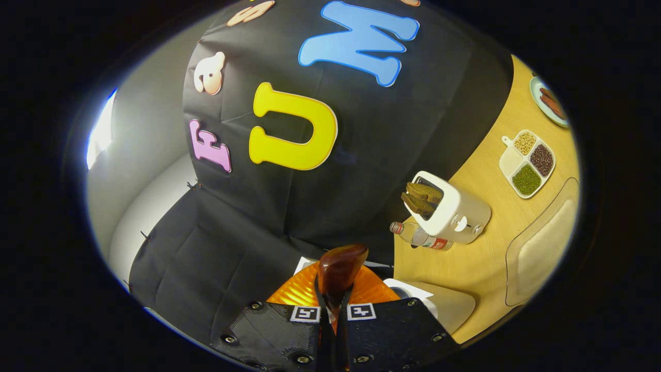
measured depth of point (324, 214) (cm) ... 69
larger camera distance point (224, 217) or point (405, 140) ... point (224, 217)
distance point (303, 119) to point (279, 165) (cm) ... 23
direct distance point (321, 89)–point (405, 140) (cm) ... 29
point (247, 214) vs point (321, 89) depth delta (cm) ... 36
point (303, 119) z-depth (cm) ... 46
